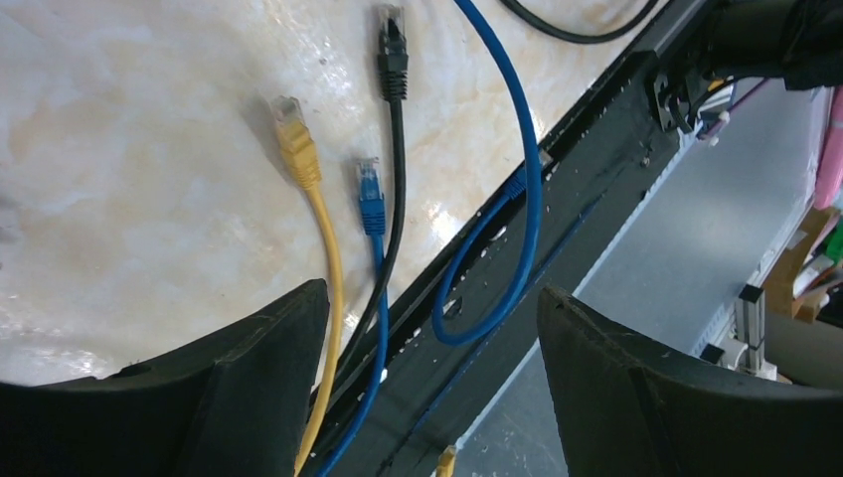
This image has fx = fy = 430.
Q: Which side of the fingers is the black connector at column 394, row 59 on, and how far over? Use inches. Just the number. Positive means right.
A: -0.7
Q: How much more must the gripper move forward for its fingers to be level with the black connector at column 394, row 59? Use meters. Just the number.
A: 0.118
